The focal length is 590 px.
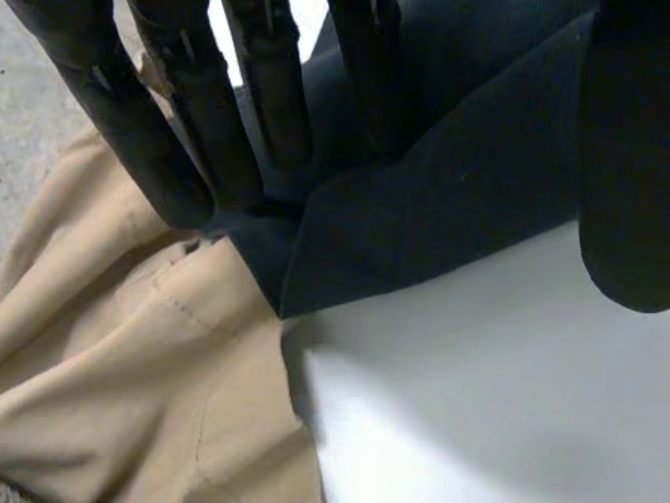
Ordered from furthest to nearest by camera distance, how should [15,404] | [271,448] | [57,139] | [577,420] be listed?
[57,139] → [15,404] → [271,448] → [577,420]

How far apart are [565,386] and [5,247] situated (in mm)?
489

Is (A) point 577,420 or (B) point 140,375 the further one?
(B) point 140,375

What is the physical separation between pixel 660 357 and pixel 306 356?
0.323 ft

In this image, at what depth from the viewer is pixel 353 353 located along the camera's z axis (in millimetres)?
172

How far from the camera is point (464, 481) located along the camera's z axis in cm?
13.6

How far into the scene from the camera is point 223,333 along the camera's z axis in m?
0.195

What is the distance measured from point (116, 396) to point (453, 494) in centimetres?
12.7

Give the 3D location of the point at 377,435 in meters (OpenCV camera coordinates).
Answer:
(0.011, 0.049, 0.155)

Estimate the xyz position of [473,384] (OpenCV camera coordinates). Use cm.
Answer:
(3.5, 3.4, 14.5)

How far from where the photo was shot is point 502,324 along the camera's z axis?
14.8cm

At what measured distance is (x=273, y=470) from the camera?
0.163 m

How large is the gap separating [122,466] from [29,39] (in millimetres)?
408

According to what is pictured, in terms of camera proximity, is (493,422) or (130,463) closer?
(493,422)

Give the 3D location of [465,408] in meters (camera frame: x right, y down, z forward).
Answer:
(0.033, 0.039, 0.144)

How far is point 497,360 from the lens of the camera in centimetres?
14.4

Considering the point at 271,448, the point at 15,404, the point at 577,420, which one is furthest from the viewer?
the point at 15,404

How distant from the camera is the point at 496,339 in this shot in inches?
5.80

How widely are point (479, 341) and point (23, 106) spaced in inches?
18.43

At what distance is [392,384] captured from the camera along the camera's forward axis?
160 millimetres

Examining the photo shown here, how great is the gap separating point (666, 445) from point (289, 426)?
94 millimetres

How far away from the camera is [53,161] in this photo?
1.671 ft

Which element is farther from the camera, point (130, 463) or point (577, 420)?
point (130, 463)
